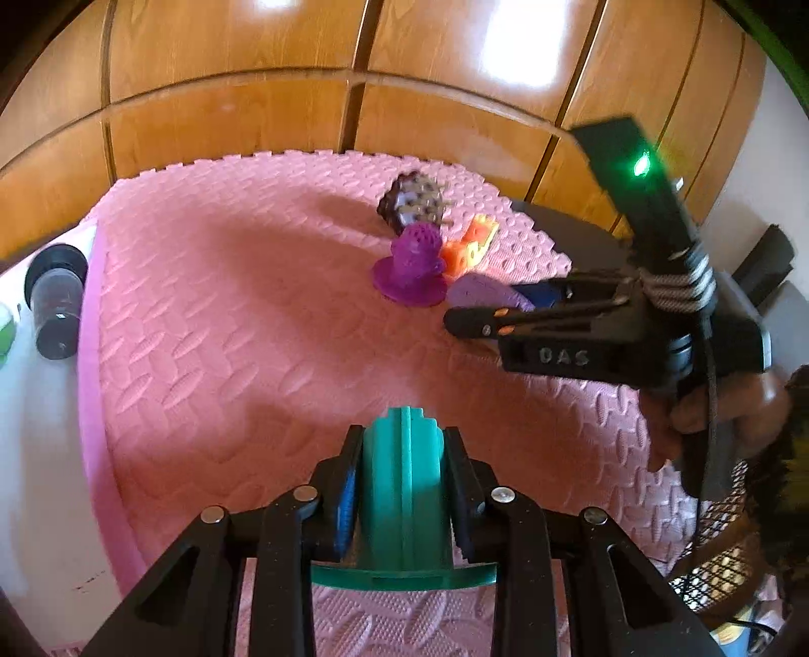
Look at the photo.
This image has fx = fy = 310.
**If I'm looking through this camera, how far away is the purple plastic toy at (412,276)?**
20.2 cm.

